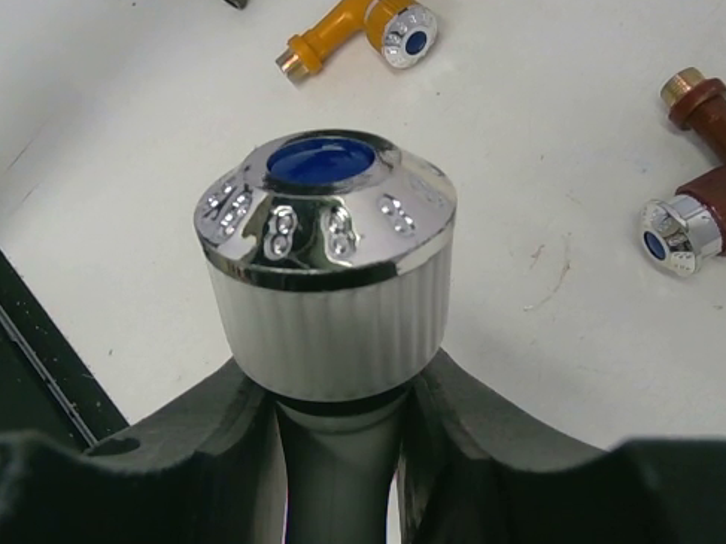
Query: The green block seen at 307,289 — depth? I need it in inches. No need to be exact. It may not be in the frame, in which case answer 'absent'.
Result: absent
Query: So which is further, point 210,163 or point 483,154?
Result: point 210,163
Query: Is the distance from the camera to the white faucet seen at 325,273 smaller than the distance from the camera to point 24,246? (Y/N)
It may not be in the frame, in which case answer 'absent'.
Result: Y
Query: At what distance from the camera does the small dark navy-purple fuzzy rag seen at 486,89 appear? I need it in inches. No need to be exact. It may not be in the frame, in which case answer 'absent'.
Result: absent
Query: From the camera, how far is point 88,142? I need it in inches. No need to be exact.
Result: 18 in
